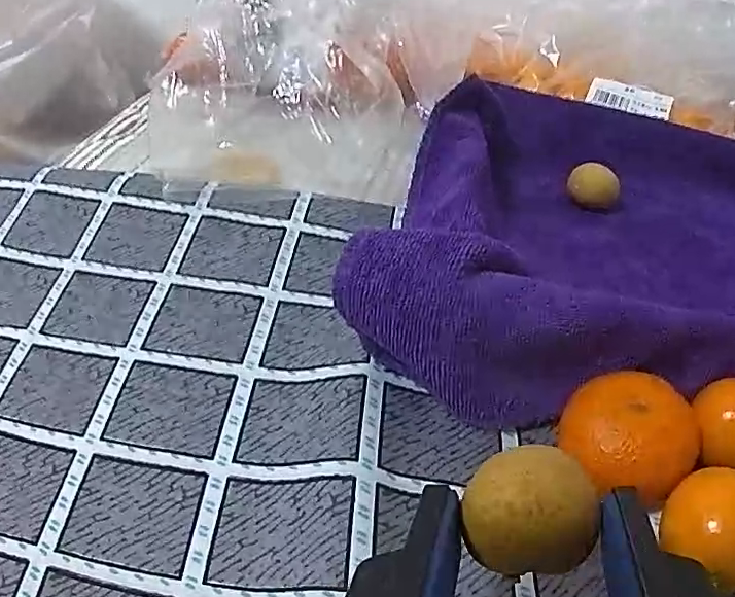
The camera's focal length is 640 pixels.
[request] How far into the scene is the spot at (230, 488), counting from the camera? Reply in plain English.
[reply] The depth is 16.5 centimetres.
[request] is the spot at (409, 127) more distant from the lens than the spot at (404, 503)
Reply YES or NO.
[reply] YES.
[request] Range to the spot at (639, 348)? Reply in plain English.
[reply] Around 17.7 centimetres.
[request] does the spot at (372, 383) sit further than 42 centimetres away from the lens
Reply YES or NO.
[reply] NO.
[request] Estimate how far from the lens the spot at (222, 450) is. Reply in plain English.
[reply] 17.5 centimetres, roughly.
[request] Say how far the spot at (222, 450) is from the spot at (404, 503). Reply in plain English.
[reply] ~5.4 centimetres
[request] What's the distance from my viewpoint to the spot at (386, 288)? Reply in plain English.
[reply] Its depth is about 17.3 centimetres.
